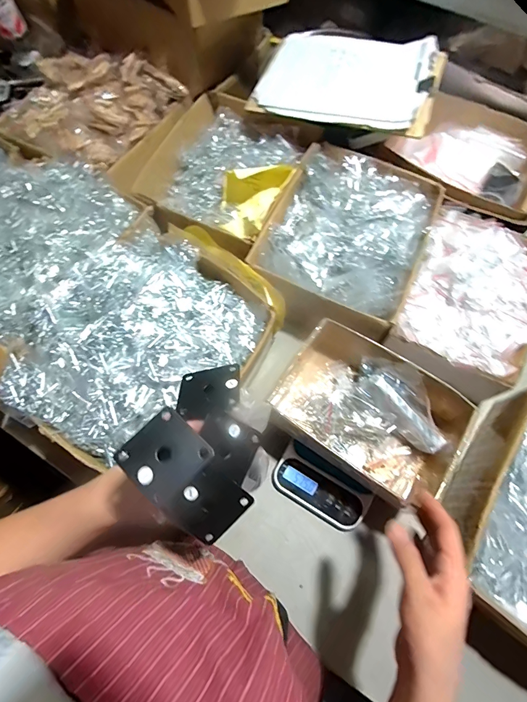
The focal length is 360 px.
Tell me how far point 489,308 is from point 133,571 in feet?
1.897

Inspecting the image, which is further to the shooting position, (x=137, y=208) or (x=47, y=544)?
(x=137, y=208)

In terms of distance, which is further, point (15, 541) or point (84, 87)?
point (84, 87)

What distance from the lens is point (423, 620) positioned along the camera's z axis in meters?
0.303

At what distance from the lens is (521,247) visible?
1.941 ft

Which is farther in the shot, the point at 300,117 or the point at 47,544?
the point at 300,117

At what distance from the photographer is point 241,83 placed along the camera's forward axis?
2.533ft

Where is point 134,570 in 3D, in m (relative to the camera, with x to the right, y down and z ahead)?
(-0.106, 0.180, 0.295)

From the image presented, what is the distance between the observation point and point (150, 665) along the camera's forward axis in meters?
0.220

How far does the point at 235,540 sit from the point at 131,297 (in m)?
0.377

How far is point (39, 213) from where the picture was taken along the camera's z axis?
58.8 cm

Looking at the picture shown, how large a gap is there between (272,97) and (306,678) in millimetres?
882

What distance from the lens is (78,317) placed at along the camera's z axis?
50.7cm

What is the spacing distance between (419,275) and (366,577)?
1.537 feet

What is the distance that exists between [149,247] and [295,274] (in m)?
0.246

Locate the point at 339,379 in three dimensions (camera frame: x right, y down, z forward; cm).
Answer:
(12.1, 4.6, 58.1)

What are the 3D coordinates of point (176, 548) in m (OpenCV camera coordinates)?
(-0.084, 0.191, 0.350)

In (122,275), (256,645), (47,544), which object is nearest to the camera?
(256,645)

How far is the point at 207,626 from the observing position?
0.855ft

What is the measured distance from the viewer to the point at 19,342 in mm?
497

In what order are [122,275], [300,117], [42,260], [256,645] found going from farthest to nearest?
[300,117]
[42,260]
[122,275]
[256,645]

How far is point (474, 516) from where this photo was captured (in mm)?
451

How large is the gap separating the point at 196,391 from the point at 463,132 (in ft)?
2.743
